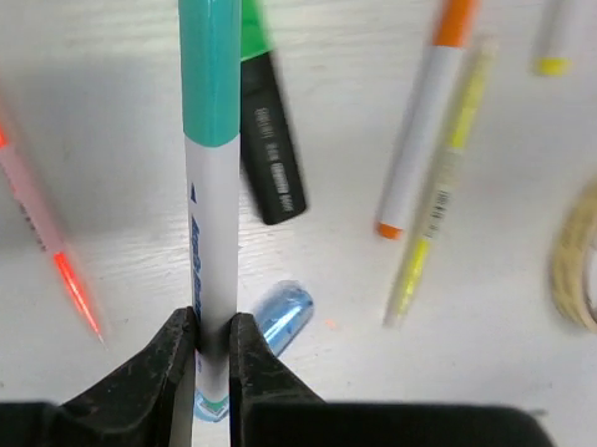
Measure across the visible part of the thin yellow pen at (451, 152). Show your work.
Actual span ≈ 15.2 cm
Opposite edges: (396, 322), (488, 38)
Span in pixels = √((488 − 396)² + (322 − 38)²) = 299 px
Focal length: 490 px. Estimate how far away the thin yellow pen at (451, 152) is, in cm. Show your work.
Depth = focal length × actual span ÷ span in pixels = 490 × 15.2 ÷ 299 = 24.9 cm
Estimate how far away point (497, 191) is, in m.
0.27
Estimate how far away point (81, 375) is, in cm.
24.5
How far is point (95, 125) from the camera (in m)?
0.21
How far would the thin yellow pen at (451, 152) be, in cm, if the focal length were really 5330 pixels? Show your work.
Depth = focal length × actual span ÷ span in pixels = 5330 × 15.2 ÷ 299 = 271.0 cm
